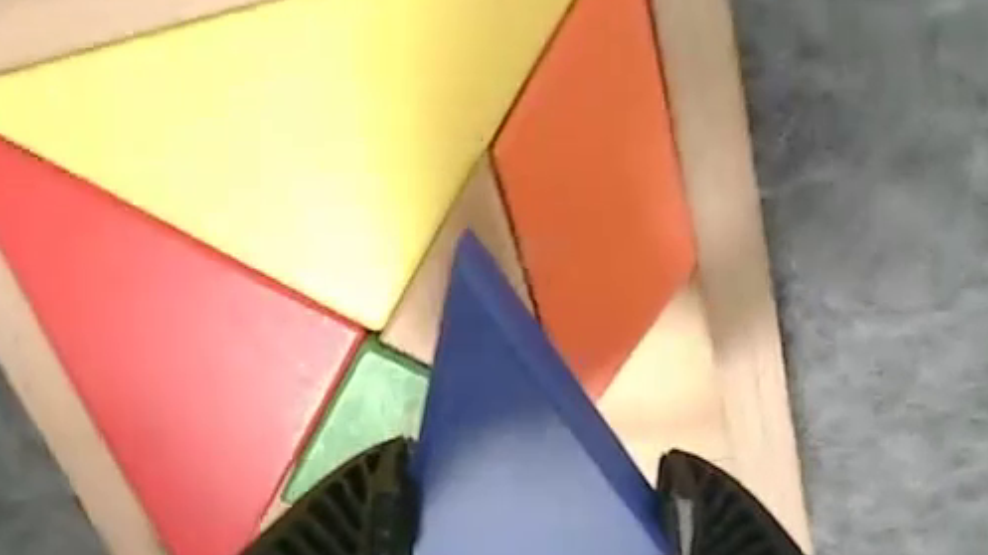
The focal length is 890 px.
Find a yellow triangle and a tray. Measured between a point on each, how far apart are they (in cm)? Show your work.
Yellow triangle: pixel (309, 134), depth: about 13.2 cm
Tray: pixel (738, 253), depth: about 13.9 cm
Gap across the image: about 6.7 cm
Depth gap = 13.9 - 13.2 = 0.7 cm
Distance = sqrt(gap across the image^2 + depth gap^2) = sqrt(6.7^2 + 0.7^2) = 6.7 cm
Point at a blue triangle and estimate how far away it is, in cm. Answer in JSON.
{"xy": [507, 470], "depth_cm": 11.7}
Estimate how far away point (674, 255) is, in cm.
13.8
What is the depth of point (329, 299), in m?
0.143
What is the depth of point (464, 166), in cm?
13.3
